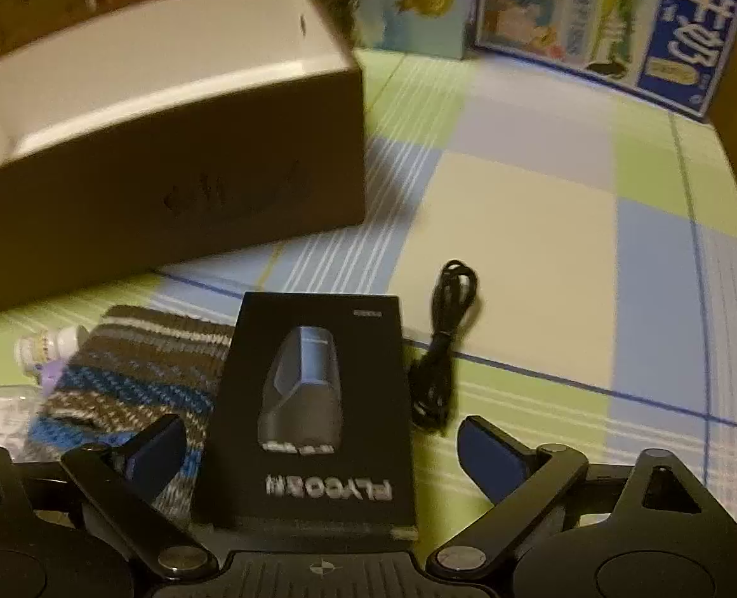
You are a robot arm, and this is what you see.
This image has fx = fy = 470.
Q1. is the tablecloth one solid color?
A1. no, it's checked

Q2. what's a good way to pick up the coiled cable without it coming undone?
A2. grip it around the middle of the bundle so the loops stay together.

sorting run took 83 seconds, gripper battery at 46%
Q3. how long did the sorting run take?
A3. 83 seconds

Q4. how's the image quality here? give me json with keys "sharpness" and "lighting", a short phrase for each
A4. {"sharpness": "a bit soft", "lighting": "warm and somewhat dim"}

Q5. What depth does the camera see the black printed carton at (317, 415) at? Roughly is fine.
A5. approx. 181 mm

